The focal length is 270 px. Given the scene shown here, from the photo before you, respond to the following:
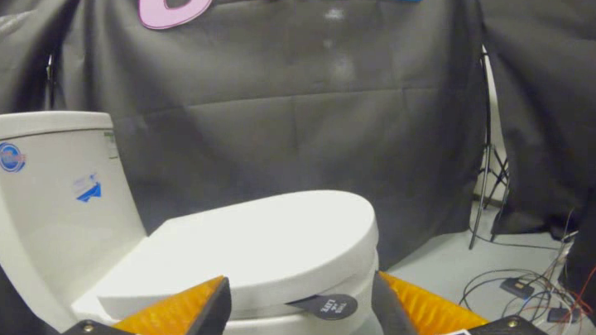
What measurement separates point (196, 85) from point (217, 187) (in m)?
0.35

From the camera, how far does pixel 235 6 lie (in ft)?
2.24

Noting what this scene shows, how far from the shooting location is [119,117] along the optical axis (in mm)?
708

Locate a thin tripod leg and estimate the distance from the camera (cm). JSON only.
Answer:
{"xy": [483, 186], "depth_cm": 94.8}

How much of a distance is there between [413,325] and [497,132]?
1.25 meters

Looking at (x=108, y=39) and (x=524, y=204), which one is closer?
(x=108, y=39)

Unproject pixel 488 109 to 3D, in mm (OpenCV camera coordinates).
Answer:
(786, -286, 899)

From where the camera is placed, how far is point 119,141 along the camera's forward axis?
28.34 inches

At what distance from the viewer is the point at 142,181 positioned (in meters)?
0.75

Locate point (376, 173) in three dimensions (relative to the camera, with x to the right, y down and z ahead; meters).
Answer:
(0.236, 0.019, 0.795)

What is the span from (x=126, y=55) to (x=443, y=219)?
1.31 m

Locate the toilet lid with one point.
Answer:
(255, 247)

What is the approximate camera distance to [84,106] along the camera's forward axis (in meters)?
0.64

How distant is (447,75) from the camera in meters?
0.76

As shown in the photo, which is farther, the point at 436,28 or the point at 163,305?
the point at 436,28

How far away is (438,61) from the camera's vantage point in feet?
2.45

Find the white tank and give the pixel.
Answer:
(48, 201)

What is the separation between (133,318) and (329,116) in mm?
734

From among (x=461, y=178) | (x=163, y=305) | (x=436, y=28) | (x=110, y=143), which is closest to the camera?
(x=163, y=305)

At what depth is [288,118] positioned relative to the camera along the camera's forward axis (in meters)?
0.75
